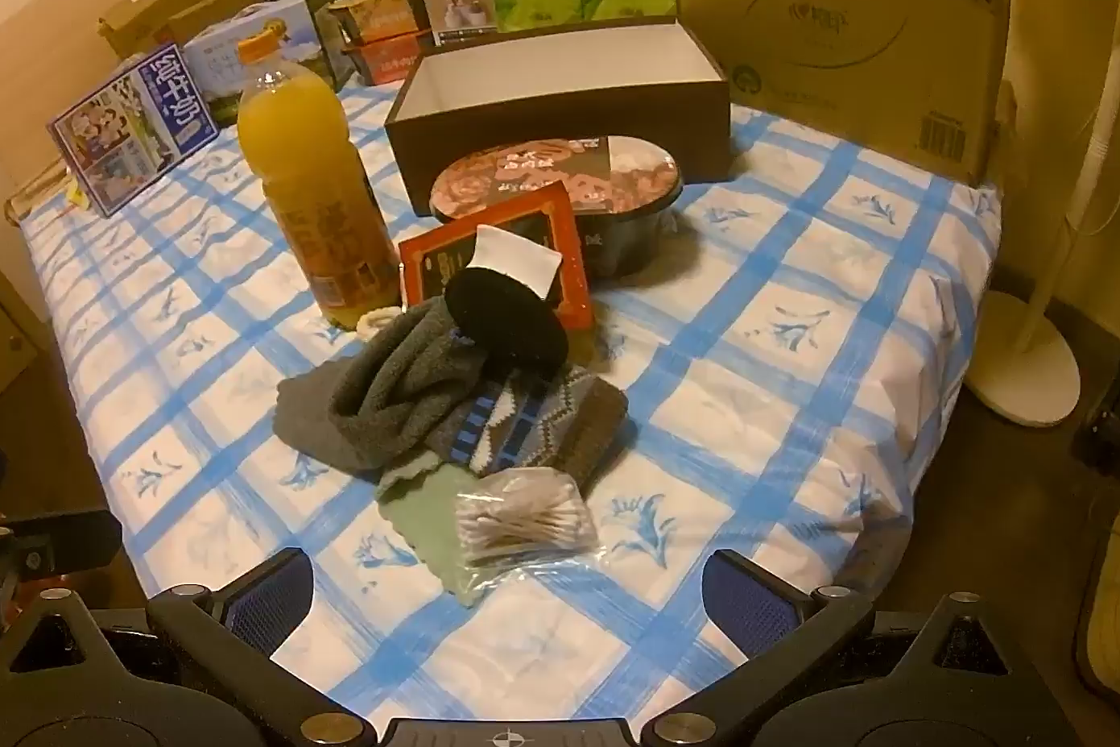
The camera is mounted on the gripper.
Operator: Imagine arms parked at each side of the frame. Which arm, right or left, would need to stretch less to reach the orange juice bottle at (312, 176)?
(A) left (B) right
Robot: (A) left
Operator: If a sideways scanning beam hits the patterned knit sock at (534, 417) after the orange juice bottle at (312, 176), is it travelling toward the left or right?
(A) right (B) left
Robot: (A) right
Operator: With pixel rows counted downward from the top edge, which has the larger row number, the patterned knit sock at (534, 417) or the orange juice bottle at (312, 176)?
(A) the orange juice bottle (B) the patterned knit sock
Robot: (B) the patterned knit sock
